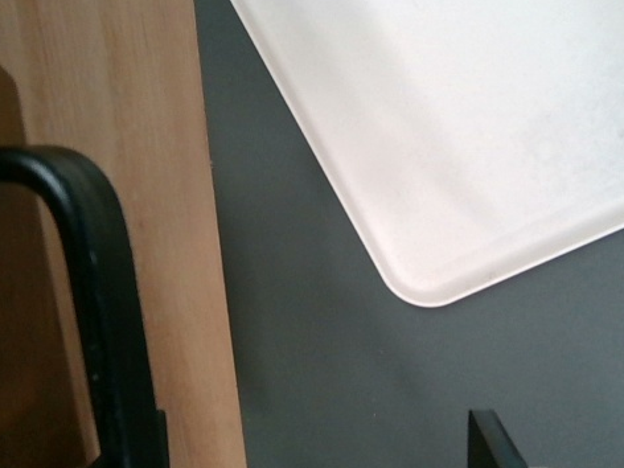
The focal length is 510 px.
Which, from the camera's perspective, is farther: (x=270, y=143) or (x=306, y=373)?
(x=306, y=373)

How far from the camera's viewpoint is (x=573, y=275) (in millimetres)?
327

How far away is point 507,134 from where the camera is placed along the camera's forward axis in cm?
32.2

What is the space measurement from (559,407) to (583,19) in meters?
0.259

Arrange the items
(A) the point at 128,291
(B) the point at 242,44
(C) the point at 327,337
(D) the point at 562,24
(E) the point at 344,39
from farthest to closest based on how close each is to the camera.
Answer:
(C) the point at 327,337 > (B) the point at 242,44 > (E) the point at 344,39 > (D) the point at 562,24 > (A) the point at 128,291

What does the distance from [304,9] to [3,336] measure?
29.4 centimetres

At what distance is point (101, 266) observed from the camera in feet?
0.322

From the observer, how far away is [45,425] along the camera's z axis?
0.429 feet

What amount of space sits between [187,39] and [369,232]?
0.662ft

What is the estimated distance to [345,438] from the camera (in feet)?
1.355

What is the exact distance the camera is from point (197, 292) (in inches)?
7.71

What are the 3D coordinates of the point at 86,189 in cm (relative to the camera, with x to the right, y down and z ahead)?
(-4.3, -0.9, 10.1)

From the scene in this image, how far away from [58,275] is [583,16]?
0.310 m

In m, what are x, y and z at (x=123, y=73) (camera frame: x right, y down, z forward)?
(-0.060, -0.051, 0.167)

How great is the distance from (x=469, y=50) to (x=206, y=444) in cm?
27.2

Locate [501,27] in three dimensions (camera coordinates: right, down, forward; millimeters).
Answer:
(118, -128, 310)

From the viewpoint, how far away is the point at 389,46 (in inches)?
13.19

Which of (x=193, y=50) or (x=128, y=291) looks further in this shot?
(x=193, y=50)

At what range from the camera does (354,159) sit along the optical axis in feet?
1.175

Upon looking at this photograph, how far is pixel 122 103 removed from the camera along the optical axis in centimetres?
16.5

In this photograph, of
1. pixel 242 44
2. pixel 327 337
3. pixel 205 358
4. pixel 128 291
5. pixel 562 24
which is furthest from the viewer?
pixel 327 337

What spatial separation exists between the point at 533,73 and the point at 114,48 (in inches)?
9.88

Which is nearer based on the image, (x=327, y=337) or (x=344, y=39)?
(x=344, y=39)
